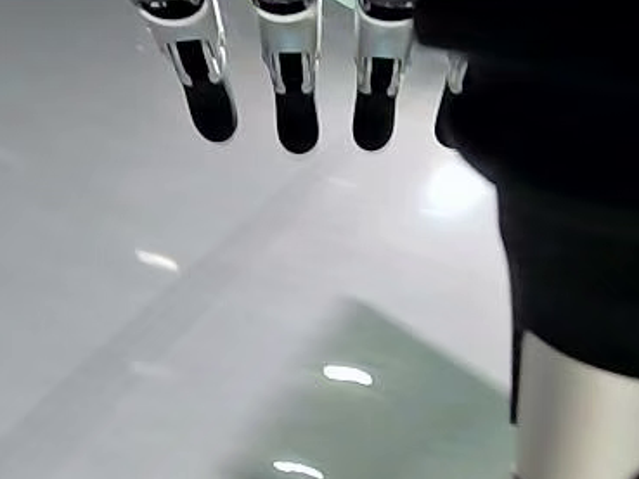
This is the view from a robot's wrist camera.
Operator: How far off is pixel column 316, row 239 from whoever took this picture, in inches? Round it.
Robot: Roughly 33 inches.
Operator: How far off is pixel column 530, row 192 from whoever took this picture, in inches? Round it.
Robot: Roughly 3 inches.
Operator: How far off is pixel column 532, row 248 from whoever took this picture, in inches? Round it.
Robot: Roughly 3 inches.
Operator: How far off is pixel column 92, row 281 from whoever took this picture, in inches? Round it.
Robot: Roughly 27 inches.
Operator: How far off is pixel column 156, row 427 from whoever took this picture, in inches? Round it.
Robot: Roughly 23 inches.
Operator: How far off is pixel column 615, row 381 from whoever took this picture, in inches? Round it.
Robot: Roughly 6 inches.
